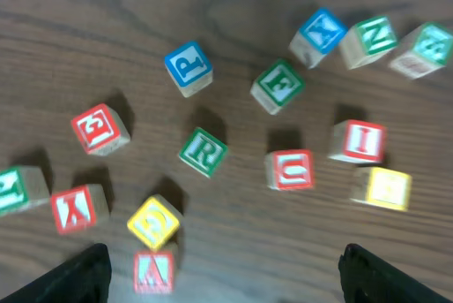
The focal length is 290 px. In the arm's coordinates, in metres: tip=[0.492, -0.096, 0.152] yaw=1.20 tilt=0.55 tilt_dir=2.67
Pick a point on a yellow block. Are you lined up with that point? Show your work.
Yellow block: pixel (153, 223)
Where the gripper would land: (210, 213)
Gap right in the image ≈ -0.044 m
Gap up in the image ≈ -0.005 m
Image right, in the arm's axes = (cos(yaw), sin(yaw)) = (cos(1.20), sin(1.20)) = (0.362, 0.932)
Image up, in the arm's axes = (-sin(yaw), cos(yaw)) = (-0.932, 0.362)
Move = gap right × image right + gap up × image up = -0.044 × (0.362, 0.932) + (-0.005) × (-0.932, 0.362) = (-0.011, -0.043) m
Goal = tip + move = (0.492, -0.096) + (-0.011, -0.043) = (0.481, -0.139) m
Length of the move = √((-0.011)² + (-0.043)²) = 0.044 m
Lined up (within 0.02 m)? 0.044 ≥ 0.02, so no
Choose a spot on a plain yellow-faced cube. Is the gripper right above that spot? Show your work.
Plain yellow-faced cube: pixel (382, 185)
Where the gripper would land: (210, 213)
Gap right in the image ≈ 0.137 m
Gap up in the image ≈ 0.026 m
Image right, in the arm's axes = (cos(yaw), sin(yaw)) = (cos(1.20), sin(1.20)) = (0.362, 0.932)
Image up, in the arm's axes = (-sin(yaw), cos(yaw)) = (-0.932, 0.362)
Move = gap right × image right + gap up × image up = 0.137 × (0.362, 0.932) + 0.026 × (-0.932, 0.362) = (0.025, 0.137) m
Goal = tip + move = (0.492, -0.096) + (0.025, 0.137) = (0.517, 0.041) m
Length of the move = √(0.025² + 0.137²) = 0.139 m
Lined up (within 0.02 m)? 0.139 ≥ 0.02, so no
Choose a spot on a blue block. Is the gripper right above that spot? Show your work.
Blue block: pixel (187, 62)
Where the gripper would land: (210, 213)
Gap right in the image ≈ -0.021 m
Gap up in the image ≈ 0.121 m
Image right, in the arm's axes = (cos(yaw), sin(yaw)) = (cos(1.20), sin(1.20)) = (0.362, 0.932)
Image up, in the arm's axes = (-sin(yaw), cos(yaw)) = (-0.932, 0.362)
Move = gap right × image right + gap up × image up = -0.021 × (0.362, 0.932) + 0.121 × (-0.932, 0.362) = (-0.120, 0.024) m
Goal = tip + move = (0.492, -0.096) + (-0.120, 0.024) = (0.372, -0.072) m
Length of the move = √((-0.120)² + 0.024²) = 0.122 m
Lined up (within 0.02 m)? 0.122 ≥ 0.02, so no
